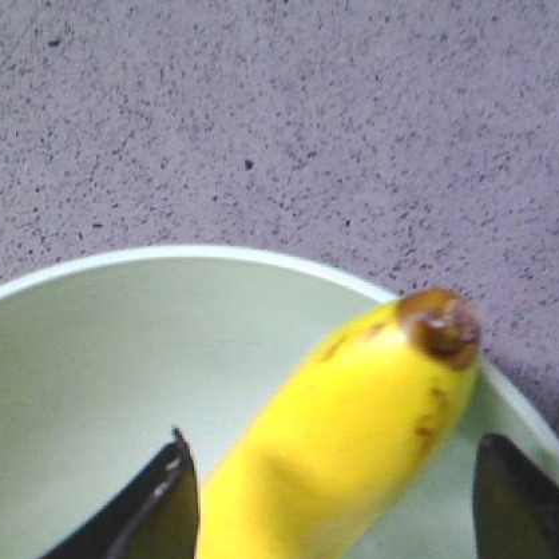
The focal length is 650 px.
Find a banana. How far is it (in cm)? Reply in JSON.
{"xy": [328, 455], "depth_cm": 13.9}
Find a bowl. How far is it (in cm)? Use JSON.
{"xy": [36, 395], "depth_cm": 19.0}
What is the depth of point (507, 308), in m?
0.259
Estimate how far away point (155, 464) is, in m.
0.104
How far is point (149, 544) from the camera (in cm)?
9.0
